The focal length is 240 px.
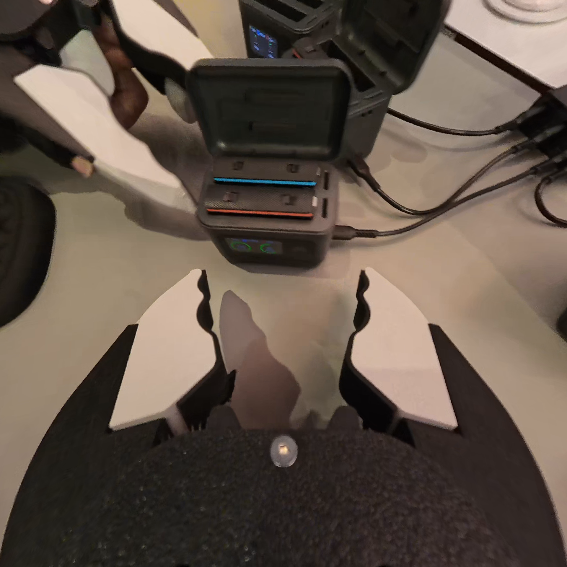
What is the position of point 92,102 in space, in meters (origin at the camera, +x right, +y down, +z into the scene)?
(-0.096, -0.091, 0.120)

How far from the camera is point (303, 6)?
17.8 centimetres

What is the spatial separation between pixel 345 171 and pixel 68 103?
0.171 meters

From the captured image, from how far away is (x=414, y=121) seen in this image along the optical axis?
0.185m

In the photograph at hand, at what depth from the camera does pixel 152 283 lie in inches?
6.72

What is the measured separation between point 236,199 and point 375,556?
5.01 inches

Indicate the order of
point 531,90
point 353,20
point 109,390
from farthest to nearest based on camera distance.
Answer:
point 531,90, point 353,20, point 109,390

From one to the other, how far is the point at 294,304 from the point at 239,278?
0.141ft

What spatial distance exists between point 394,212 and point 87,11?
208mm

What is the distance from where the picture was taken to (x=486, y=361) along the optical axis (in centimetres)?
14.2

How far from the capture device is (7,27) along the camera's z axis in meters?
0.102

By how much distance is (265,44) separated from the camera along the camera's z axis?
0.197m

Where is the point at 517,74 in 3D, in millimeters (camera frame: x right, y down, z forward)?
(212, -189, 215)

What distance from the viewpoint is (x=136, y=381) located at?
0.220ft

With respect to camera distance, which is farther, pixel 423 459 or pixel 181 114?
pixel 181 114

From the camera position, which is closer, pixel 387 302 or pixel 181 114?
pixel 387 302

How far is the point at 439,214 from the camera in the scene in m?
0.164
